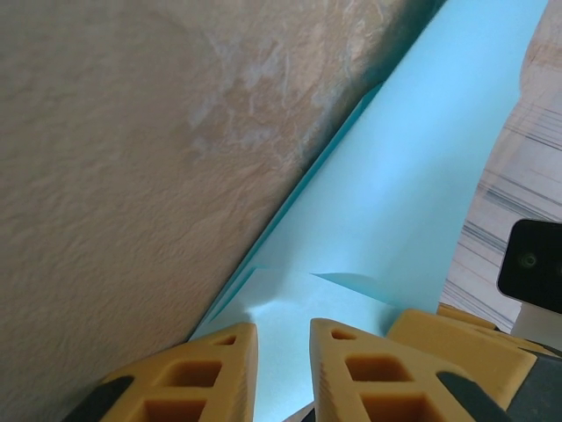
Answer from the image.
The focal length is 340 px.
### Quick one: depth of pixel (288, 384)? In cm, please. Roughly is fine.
11

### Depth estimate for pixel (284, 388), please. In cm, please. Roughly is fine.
11

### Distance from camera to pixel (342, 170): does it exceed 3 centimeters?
yes

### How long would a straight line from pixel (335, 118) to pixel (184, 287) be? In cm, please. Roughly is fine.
5

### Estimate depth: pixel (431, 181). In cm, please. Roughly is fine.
13

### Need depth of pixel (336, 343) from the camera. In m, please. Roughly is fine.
0.08

